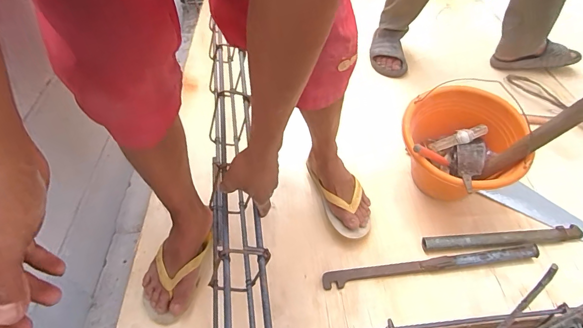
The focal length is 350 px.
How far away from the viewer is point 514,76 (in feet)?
3.582

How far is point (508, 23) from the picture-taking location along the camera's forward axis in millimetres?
1037

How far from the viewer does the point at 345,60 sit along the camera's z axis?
458 mm

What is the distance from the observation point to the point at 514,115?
0.708 metres

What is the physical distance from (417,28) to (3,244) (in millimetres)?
1631

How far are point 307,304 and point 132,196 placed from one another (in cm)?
51.9

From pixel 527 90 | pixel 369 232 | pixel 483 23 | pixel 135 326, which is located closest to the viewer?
pixel 135 326

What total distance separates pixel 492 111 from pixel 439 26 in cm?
91.2

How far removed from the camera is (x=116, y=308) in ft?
2.326

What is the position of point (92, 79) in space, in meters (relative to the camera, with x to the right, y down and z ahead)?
(-0.213, -0.092, 0.396)

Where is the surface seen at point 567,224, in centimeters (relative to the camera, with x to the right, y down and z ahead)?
(60.1, 13.1, 73.4)

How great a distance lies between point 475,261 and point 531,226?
0.618ft

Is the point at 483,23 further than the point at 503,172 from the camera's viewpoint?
Yes

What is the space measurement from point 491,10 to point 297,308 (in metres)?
1.460

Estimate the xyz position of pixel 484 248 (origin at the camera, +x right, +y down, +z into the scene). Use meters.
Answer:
(0.393, 0.171, 0.695)

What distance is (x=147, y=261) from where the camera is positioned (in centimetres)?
73.6

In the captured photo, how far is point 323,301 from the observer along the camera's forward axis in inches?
26.39

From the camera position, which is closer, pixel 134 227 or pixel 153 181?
pixel 153 181

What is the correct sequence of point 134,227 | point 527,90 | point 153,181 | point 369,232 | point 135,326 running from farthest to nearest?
1. point 527,90
2. point 134,227
3. point 369,232
4. point 135,326
5. point 153,181

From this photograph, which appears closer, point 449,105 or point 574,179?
point 449,105

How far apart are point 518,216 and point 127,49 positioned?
2.703 feet

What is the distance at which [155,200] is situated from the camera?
825mm

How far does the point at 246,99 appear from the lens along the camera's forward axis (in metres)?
0.766
